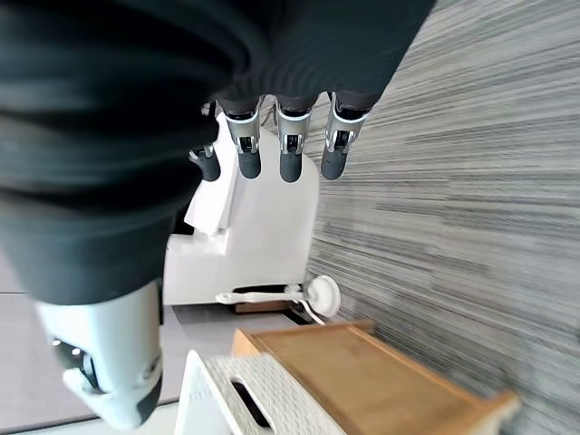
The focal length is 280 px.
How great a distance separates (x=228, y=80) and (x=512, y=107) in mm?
752

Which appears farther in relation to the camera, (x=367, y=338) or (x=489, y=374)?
(x=367, y=338)

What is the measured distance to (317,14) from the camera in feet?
0.203

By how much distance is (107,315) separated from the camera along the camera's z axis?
6.2 cm

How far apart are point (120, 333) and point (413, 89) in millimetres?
920

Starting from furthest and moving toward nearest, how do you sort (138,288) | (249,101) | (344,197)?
1. (344,197)
2. (249,101)
3. (138,288)

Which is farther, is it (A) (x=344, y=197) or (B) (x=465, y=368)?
(A) (x=344, y=197)

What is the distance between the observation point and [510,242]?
572 millimetres

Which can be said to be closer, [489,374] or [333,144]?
[333,144]

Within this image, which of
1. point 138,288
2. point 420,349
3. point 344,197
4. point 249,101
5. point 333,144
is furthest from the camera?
point 344,197

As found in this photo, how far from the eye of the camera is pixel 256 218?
3.052 ft

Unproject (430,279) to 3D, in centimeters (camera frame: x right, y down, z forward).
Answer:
(37.9, 11.9, 70.0)

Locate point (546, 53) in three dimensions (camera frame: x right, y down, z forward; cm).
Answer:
(52.6, -34.3, 54.2)

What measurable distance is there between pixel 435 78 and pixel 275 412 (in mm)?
825

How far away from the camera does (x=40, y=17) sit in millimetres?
38

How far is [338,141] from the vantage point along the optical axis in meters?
0.156

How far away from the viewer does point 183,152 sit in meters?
0.069

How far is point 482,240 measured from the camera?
2.016ft

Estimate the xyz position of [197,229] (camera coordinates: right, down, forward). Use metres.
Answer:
(-0.274, -0.004, 1.003)

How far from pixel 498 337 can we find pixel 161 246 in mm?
717

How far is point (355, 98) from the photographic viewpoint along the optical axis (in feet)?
0.328

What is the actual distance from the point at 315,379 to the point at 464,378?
362 millimetres

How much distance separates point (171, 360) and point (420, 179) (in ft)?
2.499
